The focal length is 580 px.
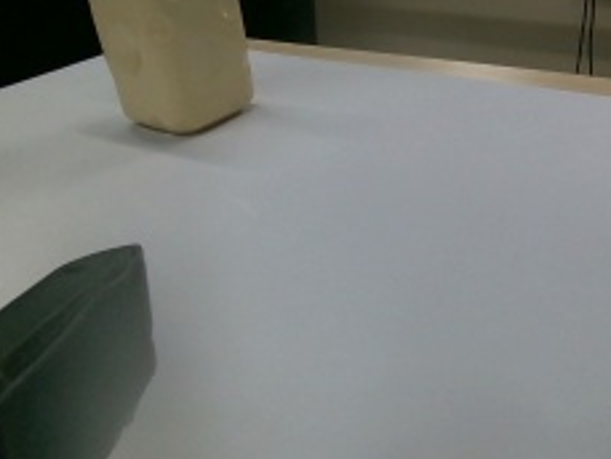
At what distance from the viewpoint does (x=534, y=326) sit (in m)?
0.214

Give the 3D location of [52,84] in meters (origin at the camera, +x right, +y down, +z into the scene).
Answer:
(-0.243, -0.141, 0.592)

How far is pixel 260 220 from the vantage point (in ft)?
1.028

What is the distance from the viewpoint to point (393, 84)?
46.8 centimetres

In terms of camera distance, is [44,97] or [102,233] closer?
[102,233]

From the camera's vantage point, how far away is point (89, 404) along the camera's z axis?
0.075 metres

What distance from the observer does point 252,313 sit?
0.815 feet

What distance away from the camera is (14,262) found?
0.312 meters

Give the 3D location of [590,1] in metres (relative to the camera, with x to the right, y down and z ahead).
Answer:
(0.678, -0.545, 1.301)

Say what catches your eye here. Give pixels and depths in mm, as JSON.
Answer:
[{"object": "cup", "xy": [172, 41], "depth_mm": 390}]

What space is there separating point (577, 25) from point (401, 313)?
1382 mm

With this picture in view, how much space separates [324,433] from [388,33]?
5.322ft

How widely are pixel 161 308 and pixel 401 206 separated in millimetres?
129

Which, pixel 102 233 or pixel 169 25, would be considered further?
pixel 169 25

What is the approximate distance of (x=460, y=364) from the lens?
8.06 inches

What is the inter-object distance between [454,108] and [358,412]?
275 millimetres

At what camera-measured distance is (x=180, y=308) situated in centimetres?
26.0

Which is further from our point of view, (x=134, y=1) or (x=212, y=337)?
(x=134, y=1)
